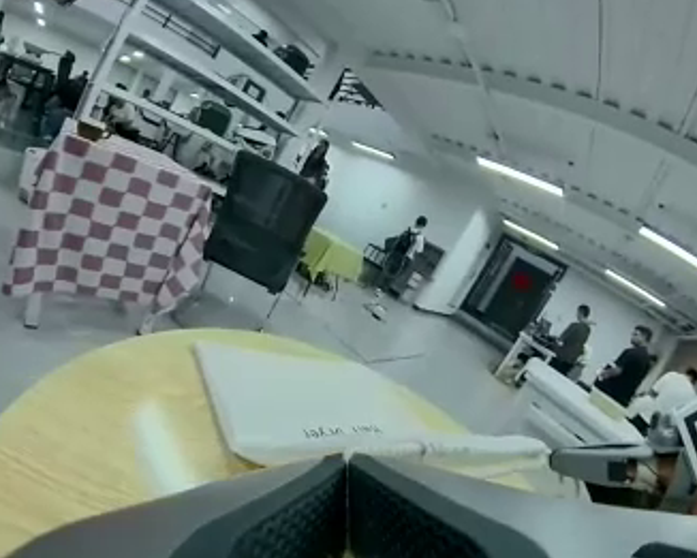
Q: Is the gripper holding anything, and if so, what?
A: No, its jaws look closed with nothing visibly held between them.
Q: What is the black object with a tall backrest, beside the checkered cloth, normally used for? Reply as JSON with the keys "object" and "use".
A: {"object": "chair", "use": "sitting on"}
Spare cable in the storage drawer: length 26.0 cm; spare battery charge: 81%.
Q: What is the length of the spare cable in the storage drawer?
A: 26.0 cm
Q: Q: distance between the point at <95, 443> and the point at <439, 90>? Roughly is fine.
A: 15 ft
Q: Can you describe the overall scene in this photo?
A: This is a large, brightly lit indoor space that looks like a workshop or lab, seen at a tilt from just above a round wooden table. Furniture and shelves holding equipment stand on the left, and several people are around the room. Long strip lights run across the white ceiling.
